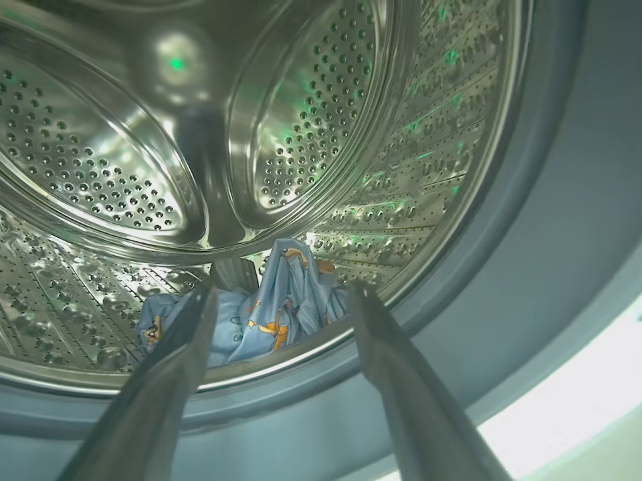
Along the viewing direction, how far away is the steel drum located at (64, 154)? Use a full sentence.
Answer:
The steel drum located at (64, 154) lies at roughly 0.352 metres from the camera.
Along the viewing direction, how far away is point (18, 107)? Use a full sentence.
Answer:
Point (18, 107) lies at roughly 0.308 metres from the camera.
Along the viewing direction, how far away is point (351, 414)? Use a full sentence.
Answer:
Point (351, 414) lies at roughly 0.197 metres from the camera.
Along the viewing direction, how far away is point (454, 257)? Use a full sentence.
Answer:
Point (454, 257) lies at roughly 0.203 metres from the camera.
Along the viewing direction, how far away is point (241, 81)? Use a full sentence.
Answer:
Point (241, 81) lies at roughly 0.360 metres from the camera.
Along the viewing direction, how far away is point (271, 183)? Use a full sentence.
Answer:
Point (271, 183) lies at roughly 0.461 metres from the camera.
